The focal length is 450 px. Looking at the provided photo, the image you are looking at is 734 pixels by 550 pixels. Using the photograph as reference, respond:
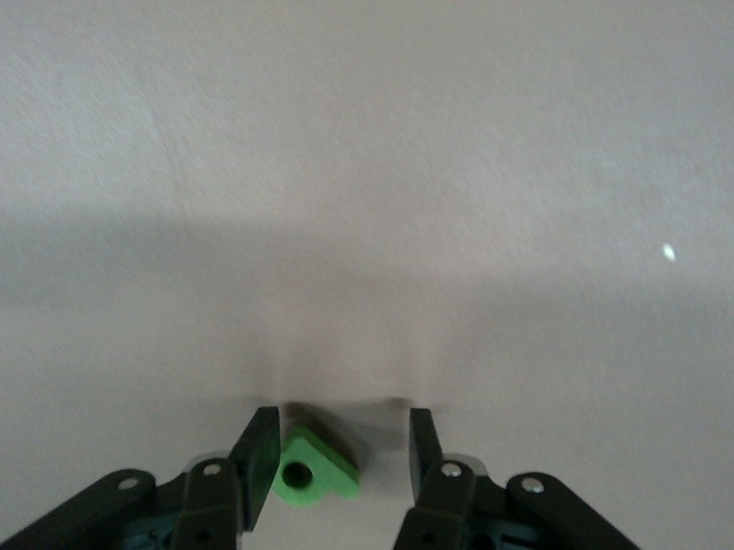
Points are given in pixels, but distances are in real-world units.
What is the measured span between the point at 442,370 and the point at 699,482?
110mm

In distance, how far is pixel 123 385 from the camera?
0.531 feet

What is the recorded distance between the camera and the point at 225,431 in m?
0.17

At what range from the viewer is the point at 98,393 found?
16.2 centimetres

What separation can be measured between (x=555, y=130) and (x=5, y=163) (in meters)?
0.19

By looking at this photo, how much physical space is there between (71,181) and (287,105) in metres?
0.08

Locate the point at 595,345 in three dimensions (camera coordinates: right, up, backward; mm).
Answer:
(82, -24, -162)

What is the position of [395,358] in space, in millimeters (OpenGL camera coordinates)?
(9, -28, -162)

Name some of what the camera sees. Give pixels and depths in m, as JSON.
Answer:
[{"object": "bright green letter", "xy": [314, 471], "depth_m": 0.156}]

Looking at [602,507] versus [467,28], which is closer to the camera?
[467,28]

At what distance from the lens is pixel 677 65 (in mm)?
150

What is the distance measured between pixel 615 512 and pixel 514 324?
8.6cm

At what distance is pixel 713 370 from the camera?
16.4cm

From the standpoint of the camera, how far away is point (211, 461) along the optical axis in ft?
0.39

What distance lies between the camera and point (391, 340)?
161 mm

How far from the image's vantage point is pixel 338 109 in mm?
150
